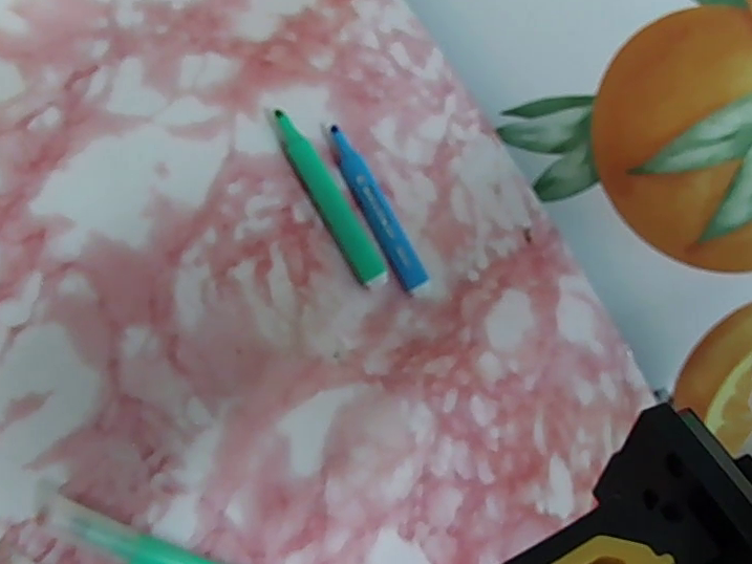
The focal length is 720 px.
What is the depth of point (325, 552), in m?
0.323
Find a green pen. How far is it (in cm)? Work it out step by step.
Position in the image: (351, 237)
Opposite edges: (278, 110), (378, 282)
Size in the image = sqrt((378 - 278)**2 + (282 - 110)**2) = 199 px
True size ~ 11.9 cm
Depth = focal length * true size / size in the image = 720 * 11.9 / 199 = 43.1 cm
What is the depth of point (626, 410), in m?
0.646
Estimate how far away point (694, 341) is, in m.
0.716
